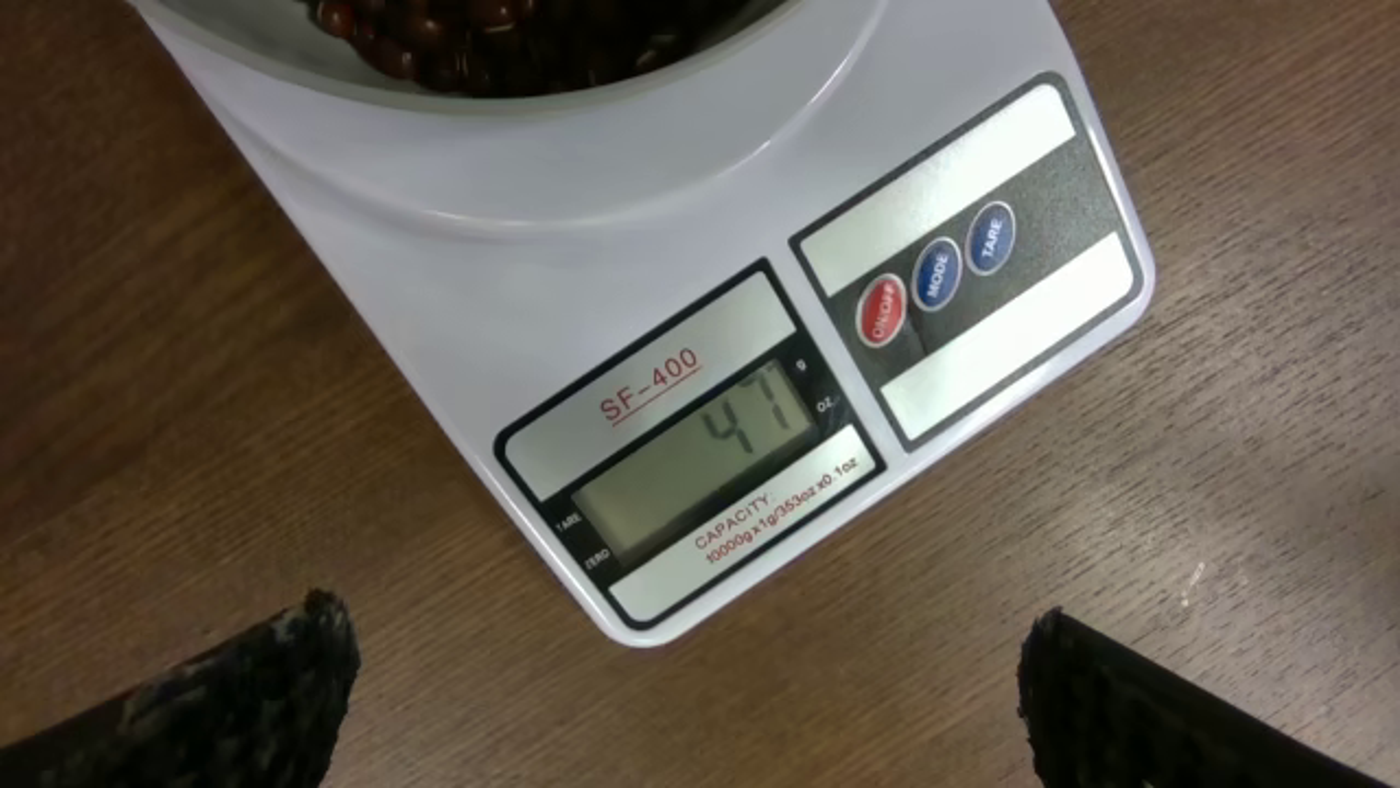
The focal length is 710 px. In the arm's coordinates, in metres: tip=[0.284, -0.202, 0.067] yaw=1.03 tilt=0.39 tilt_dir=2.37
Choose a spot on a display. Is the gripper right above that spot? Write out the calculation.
Display: pixel (751, 423)
Going straight down, the gripper lands at: (671, 529)
Gap right in the picture ~ 0.017 m
Gap up in the picture ~ 0.023 m
Picture right, in the arm's axes = (cos(yaw), sin(yaw)) = (cos(1.03), sin(1.03)) = (0.515, 0.857)
Picture up, in the arm's axes = (-sin(yaw), cos(yaw)) = (-0.857, 0.515)
Move = gap right * picture right + gap up * picture up = 0.017 * (0.515, 0.857) + 0.023 * (-0.857, 0.515) = (-0.011, 0.026) m
Target = tip + move = (0.284, -0.202) + (-0.011, 0.026) = (0.273, -0.176) m
Length of the move = sqrt((-0.011)**2 + 0.026**2) = 0.028 m
Lined up (within 0.02 m)? 0.028 >= 0.02, so no
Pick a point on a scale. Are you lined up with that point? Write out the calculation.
Scale: pixel (716, 276)
Going straight down, the gripper lands at: (671, 529)
Gap right in the picture ~ 0.008 m
Gap up in the picture ~ 0.054 m
Picture right, in the arm's axes = (cos(yaw), sin(yaw)) = (cos(1.03), sin(1.03)) = (0.515, 0.857)
Picture up, in the arm's axes = (-sin(yaw), cos(yaw)) = (-0.857, 0.515)
Move = gap right * picture right + gap up * picture up = 0.008 * (0.515, 0.857) + 0.054 * (-0.857, 0.515) = (-0.042, 0.035) m
Target = tip + move = (0.284, -0.202) + (-0.042, 0.035) = (0.242, -0.167) m
Length of the move = sqrt((-0.042)**2 + 0.035**2) = 0.055 m
Lined up (within 0.02 m)? 0.055 >= 0.02, so no
